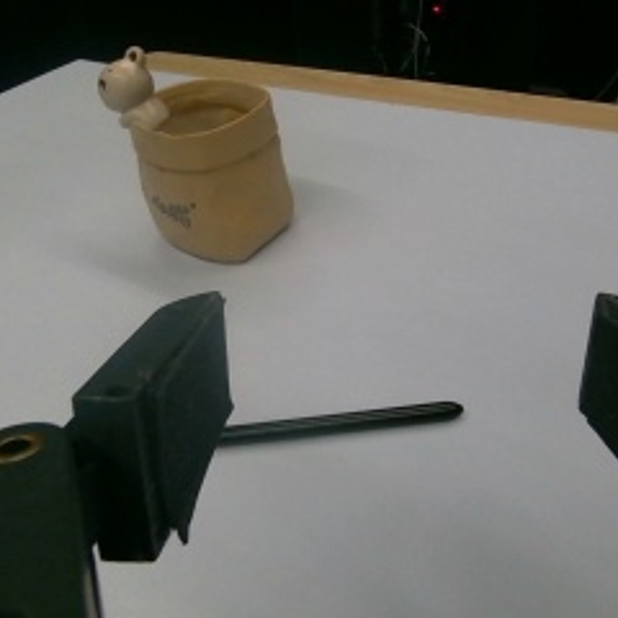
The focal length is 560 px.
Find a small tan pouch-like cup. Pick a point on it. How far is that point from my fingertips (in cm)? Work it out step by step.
Where the fingertips would meet: at (401, 341), depth: about 11.2 cm
Small tan pouch-like cup: at (215, 184), depth: about 27.7 cm
Ahead = object depth - fingertip depth = 27.7 - 11.2 = 16.5 cm
Right of the fingertips: about -7.9 cm
Down from the fingertips: about -6.8 cm
Distance = sqrt(ahead^2 + right^2 + down^2) = sqrt(16.5^2 + (-7.9)^2 + (-6.8)^2) = 19.5 cm
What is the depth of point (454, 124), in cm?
41.3
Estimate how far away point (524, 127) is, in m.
0.399
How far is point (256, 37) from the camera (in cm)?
124.7
